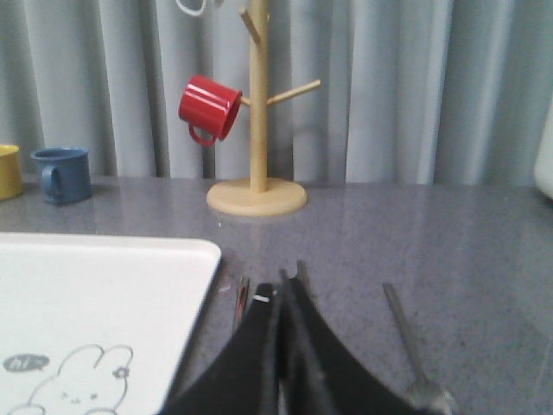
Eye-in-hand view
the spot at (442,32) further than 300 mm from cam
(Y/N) Y
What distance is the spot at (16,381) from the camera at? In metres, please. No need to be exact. 0.29 m
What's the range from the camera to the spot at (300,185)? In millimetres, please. 668 mm
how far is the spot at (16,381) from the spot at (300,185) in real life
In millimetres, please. 461 mm
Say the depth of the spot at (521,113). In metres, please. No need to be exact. 0.68 m
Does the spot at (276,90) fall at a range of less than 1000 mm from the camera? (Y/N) Y
